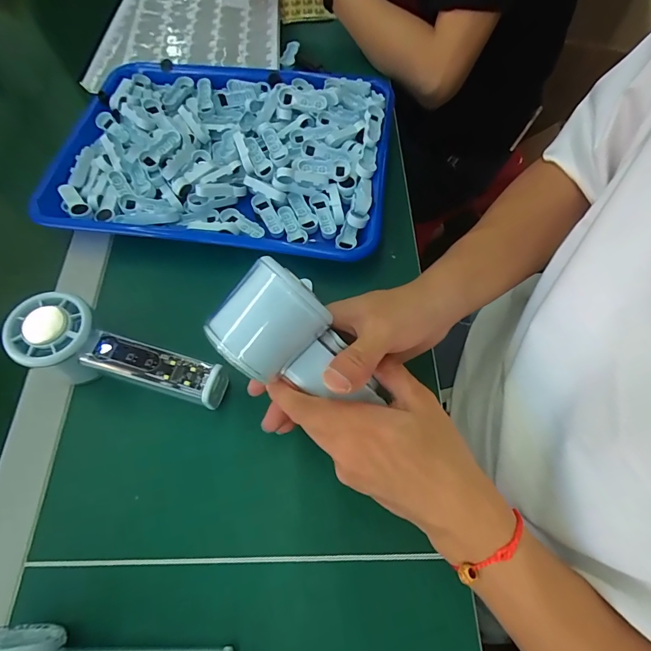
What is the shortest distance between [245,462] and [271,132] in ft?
1.067

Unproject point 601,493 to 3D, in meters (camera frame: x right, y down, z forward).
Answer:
(0.151, 0.092, 0.212)

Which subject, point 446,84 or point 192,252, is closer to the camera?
point 192,252

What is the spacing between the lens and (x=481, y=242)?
0.903 ft

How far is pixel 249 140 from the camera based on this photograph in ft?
1.299

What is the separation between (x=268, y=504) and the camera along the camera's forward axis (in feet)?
0.916

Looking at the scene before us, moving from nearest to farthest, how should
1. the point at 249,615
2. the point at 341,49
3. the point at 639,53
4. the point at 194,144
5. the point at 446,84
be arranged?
1. the point at 249,615
2. the point at 639,53
3. the point at 194,144
4. the point at 446,84
5. the point at 341,49

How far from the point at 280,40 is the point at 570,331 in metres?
0.516

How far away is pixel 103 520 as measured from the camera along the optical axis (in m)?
0.274

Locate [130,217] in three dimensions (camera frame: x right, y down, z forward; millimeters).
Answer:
(-181, -100, 360)

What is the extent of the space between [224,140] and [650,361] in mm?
411

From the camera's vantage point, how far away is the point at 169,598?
0.820ft

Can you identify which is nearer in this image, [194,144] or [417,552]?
[417,552]

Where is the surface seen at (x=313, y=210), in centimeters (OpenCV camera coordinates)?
(-1.2, -11.3, 38.1)

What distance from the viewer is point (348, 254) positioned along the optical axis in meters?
0.342

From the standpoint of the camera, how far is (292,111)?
408mm

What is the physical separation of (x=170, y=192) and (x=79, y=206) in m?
0.085

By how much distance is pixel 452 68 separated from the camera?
17.85 inches

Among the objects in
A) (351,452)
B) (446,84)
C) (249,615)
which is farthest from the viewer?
(446,84)

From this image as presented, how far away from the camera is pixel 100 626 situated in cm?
24.3

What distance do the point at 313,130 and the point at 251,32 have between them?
0.227 m

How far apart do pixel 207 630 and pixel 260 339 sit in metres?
0.189

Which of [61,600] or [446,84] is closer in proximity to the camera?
[61,600]
